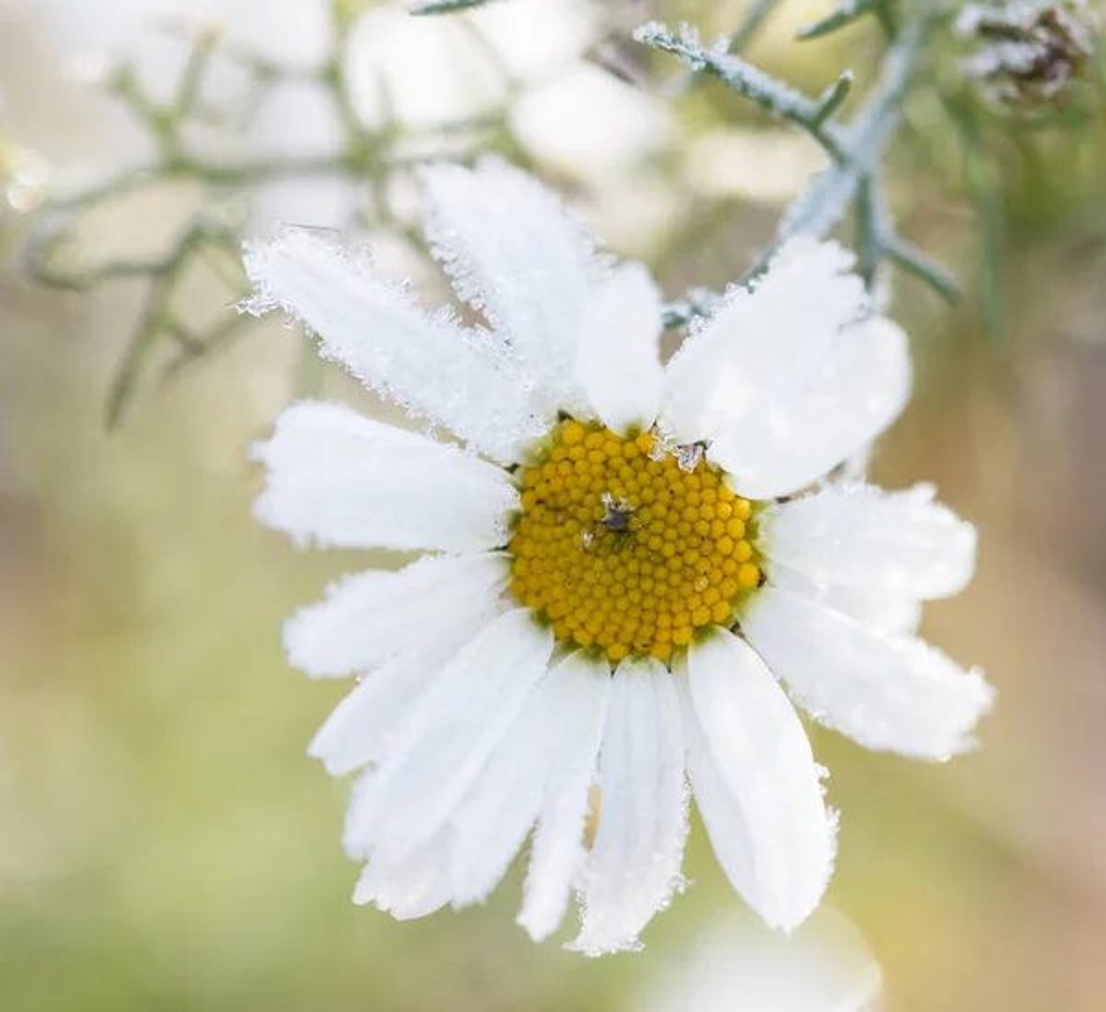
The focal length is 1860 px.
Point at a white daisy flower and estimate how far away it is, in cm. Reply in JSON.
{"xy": [605, 566], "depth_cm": 7.8}
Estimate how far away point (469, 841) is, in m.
0.075
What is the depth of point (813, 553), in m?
0.075
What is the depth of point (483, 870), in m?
0.075
